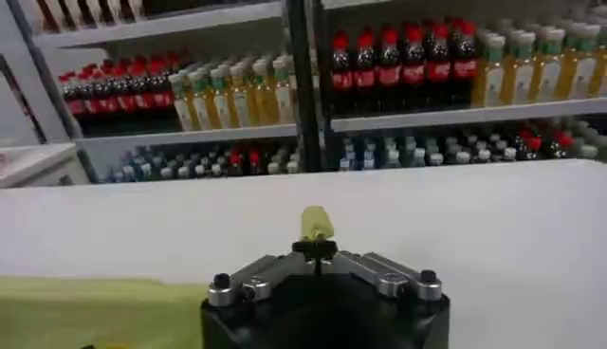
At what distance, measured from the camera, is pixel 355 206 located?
0.442 metres

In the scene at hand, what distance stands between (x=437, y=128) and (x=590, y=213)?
816 millimetres

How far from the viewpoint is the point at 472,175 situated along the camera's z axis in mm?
477

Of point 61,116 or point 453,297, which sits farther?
point 61,116

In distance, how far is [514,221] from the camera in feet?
1.225

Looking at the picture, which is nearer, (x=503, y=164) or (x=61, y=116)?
(x=503, y=164)

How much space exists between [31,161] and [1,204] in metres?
0.280

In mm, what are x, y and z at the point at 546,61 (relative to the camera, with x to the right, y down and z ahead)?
(650, -324, 844)

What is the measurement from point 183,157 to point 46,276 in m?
0.946

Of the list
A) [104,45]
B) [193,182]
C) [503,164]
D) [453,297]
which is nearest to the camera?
[453,297]

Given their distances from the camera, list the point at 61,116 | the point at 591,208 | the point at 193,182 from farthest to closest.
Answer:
1. the point at 61,116
2. the point at 193,182
3. the point at 591,208

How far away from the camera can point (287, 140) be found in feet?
4.053

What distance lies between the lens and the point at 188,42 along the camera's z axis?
126.6cm

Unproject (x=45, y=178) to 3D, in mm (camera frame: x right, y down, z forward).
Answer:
(-704, -5, 837)

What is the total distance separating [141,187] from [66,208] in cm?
12.3

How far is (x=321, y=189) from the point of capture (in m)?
0.498

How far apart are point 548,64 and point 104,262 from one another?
1.099 meters

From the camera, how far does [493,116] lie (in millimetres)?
899

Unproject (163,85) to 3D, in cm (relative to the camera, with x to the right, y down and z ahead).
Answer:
(-48.3, -31.8, 105.0)

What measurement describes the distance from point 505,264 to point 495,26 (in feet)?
3.308

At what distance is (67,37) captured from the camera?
102.2cm

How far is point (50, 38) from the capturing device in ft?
3.404

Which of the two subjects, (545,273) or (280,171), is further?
(280,171)
